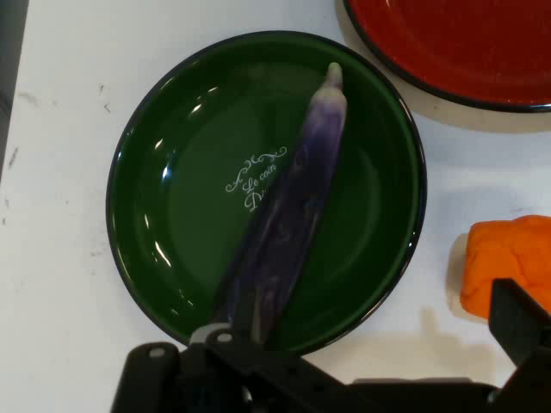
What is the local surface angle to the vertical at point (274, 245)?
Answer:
60 degrees
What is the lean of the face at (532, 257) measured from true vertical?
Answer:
80 degrees
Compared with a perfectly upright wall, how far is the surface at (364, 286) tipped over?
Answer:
39 degrees
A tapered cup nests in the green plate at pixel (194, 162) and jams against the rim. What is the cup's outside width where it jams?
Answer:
8.4in
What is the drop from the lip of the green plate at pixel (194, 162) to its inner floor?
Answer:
1.1in
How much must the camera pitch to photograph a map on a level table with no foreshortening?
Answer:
21 degrees
